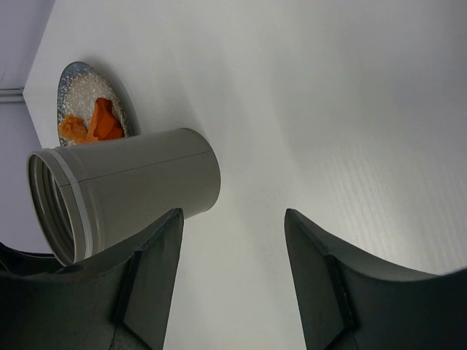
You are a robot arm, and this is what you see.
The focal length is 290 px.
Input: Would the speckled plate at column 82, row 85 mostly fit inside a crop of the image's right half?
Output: No.
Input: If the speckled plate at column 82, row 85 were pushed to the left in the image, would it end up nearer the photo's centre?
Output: No.
